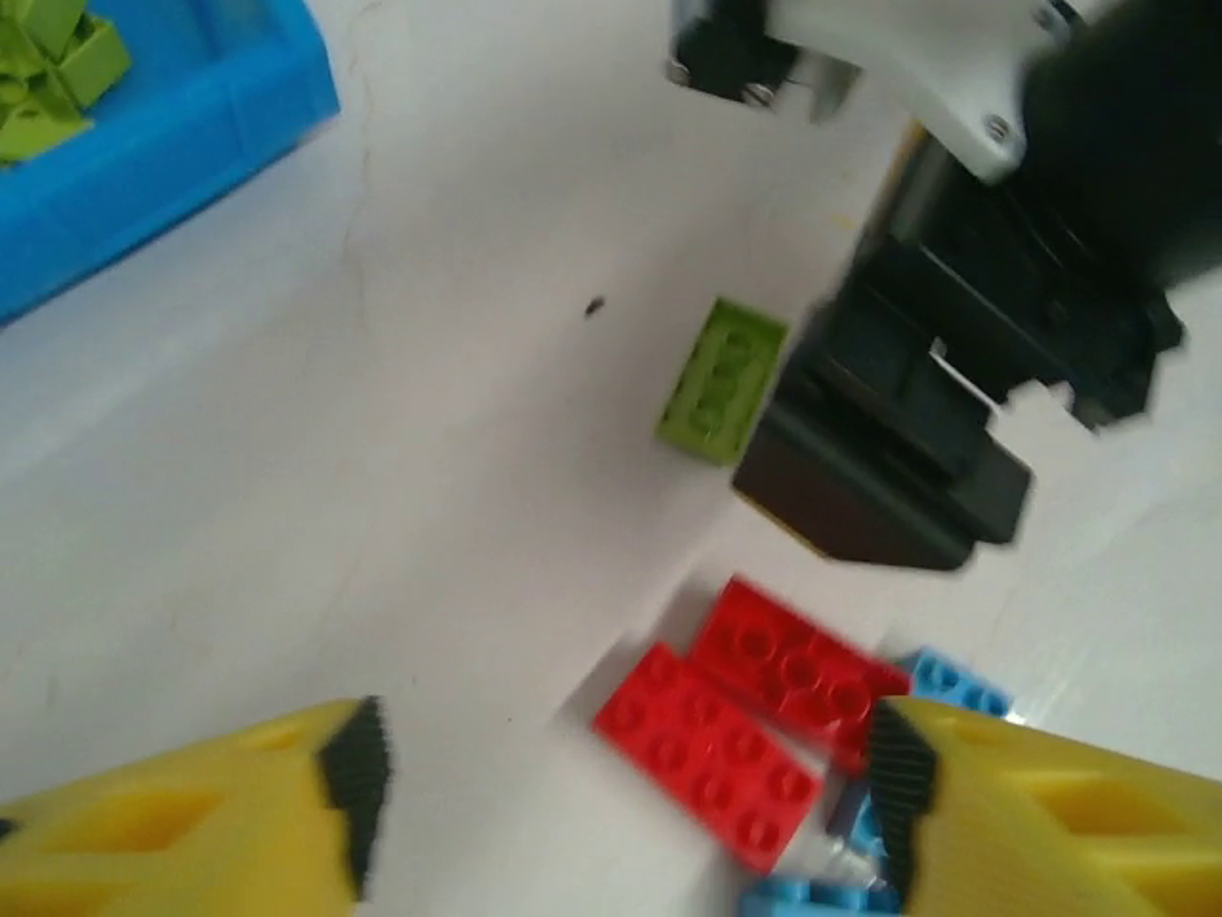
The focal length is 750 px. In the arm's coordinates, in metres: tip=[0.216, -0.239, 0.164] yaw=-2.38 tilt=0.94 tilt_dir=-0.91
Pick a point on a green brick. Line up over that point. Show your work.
Green brick: pixel (711, 411)
Where the gripper would land: (562, 802)
Error right in the image ≈ 0.051 m
Error up in the image ≈ 0.131 m
Image right, in the arm's axes = (cos(yaw), sin(yaw)) = (cos(-2.38), sin(-2.38)) = (-0.724, -0.690)
Image up, in the arm's axes = (-sin(yaw), cos(yaw)) = (0.690, -0.724)
Move = error right · image right + error up · image up = 0.051 · (-0.724, -0.690) + 0.131 · (0.690, -0.724) = (0.053, -0.130) m
Target = tip + move = (0.216, -0.239) + (0.053, -0.130) = (0.269, -0.369) m
Length of the move = √(0.053² + (-0.130)²) = 0.140 m
Lined up before the move (within 0.02 m)? 0.140 ≥ 0.02, so no
